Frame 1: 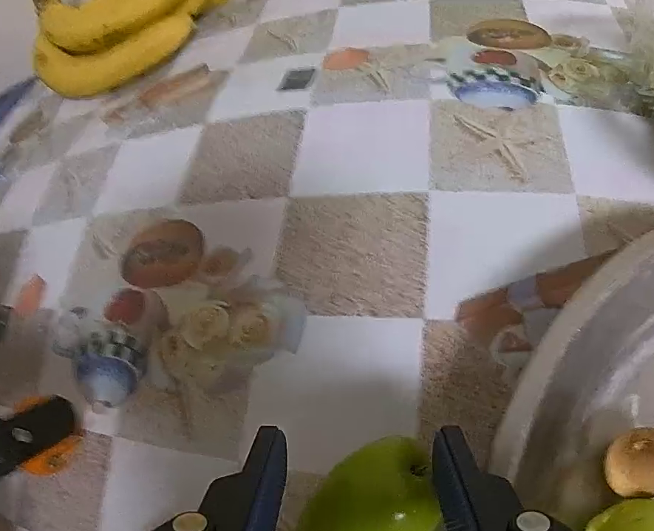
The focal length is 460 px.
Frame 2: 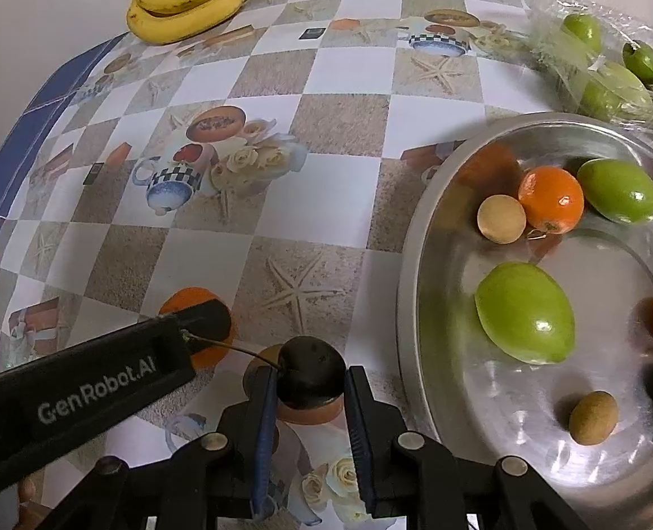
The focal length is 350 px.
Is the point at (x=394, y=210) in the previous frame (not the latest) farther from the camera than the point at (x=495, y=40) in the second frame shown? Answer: No
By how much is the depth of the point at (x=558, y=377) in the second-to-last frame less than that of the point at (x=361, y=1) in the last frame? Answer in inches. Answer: 7 inches
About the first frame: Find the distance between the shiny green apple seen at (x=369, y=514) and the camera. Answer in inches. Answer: 4 inches
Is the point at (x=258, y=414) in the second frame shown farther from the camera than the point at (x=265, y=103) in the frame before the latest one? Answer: No
